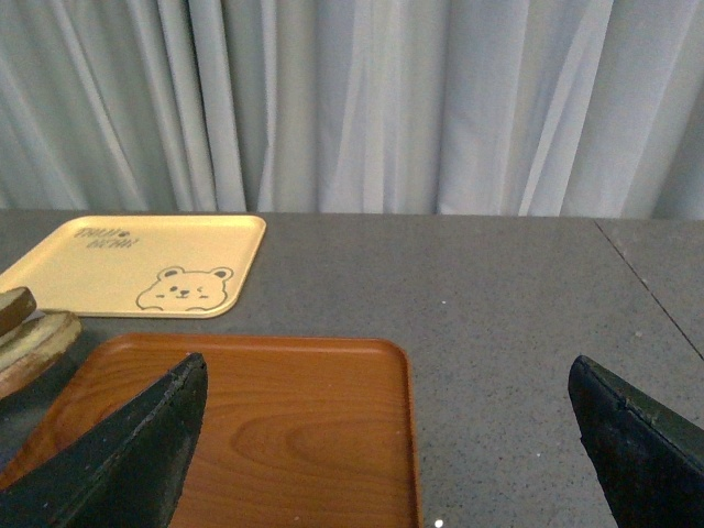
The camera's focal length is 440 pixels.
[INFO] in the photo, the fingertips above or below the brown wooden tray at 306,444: Above
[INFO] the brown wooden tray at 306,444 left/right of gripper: Left
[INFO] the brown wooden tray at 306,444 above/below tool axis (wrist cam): 23 cm down
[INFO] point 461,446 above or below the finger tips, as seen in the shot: Below
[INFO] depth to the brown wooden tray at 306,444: 35 cm
